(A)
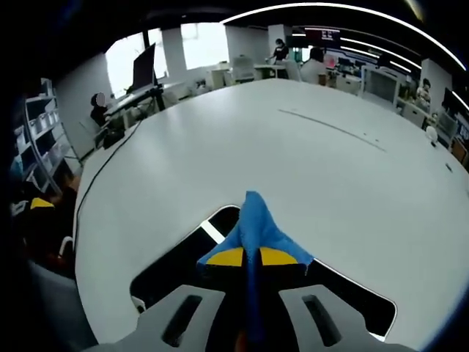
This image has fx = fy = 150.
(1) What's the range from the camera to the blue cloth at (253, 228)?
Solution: That's 4.8 in.
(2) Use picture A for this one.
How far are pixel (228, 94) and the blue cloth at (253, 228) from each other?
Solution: Estimated: 24.0 in.
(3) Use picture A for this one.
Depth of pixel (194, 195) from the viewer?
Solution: 7.4 in from the camera.
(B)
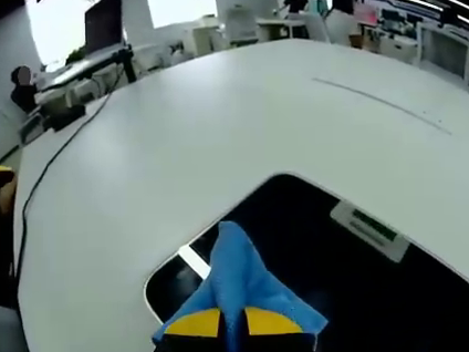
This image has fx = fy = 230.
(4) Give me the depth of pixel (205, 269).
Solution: Somewhere near 5.7 in.
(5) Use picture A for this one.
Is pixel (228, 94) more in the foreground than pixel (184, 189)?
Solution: no
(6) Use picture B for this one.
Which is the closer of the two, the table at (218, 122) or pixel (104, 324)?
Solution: Pixel (104, 324) is closest.
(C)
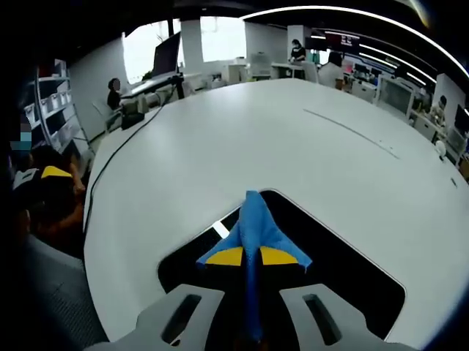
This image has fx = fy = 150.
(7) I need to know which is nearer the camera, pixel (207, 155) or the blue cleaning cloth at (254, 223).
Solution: The blue cleaning cloth at (254, 223) is in front.
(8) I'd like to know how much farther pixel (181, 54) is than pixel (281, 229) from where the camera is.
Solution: About 122.5 in.
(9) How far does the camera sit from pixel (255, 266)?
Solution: Its depth is about 3.6 in.
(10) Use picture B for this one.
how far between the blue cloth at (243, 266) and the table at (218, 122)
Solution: That's roughly 8.9 in.
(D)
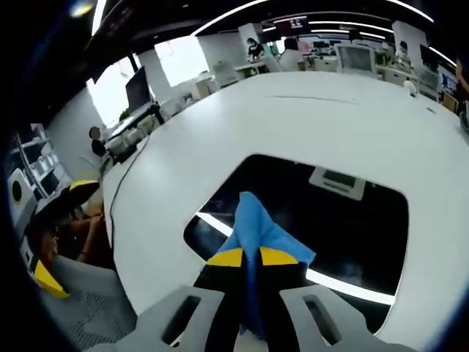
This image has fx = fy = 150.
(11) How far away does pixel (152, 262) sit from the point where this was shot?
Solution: The depth is 5.8 in.
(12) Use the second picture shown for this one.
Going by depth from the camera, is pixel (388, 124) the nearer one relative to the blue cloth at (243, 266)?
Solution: no
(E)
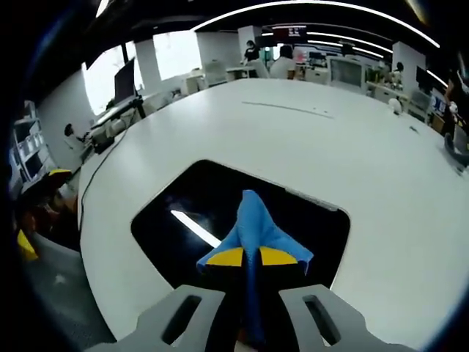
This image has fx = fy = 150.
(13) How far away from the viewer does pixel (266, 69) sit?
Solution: That's 59.9 in.
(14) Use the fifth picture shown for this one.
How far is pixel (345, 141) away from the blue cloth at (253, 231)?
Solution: About 10.2 in.
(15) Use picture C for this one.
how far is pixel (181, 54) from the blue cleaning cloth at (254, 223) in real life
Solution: Around 205.0 in, point to point.
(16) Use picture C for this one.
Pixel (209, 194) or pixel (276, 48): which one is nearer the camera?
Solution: It looks like pixel (209, 194) is nearer.
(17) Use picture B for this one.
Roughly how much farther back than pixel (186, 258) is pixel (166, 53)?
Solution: About 167.1 in.
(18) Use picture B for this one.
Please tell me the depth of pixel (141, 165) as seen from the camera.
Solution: I'd say 10.1 in.
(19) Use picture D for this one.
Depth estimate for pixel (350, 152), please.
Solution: It's about 7.2 in away.
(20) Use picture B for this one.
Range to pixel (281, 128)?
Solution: Its depth is about 11.1 in.
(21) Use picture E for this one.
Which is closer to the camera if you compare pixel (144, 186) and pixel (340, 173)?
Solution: Pixel (340, 173) is nearer the lens.
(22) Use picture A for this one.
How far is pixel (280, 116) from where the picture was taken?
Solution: 13.7 in from the camera.
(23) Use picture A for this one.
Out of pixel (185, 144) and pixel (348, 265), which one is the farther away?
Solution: The more distant is pixel (185, 144).
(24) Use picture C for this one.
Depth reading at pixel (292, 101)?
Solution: About 17.3 in.
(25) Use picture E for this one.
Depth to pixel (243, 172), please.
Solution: Its depth is about 8.0 in.
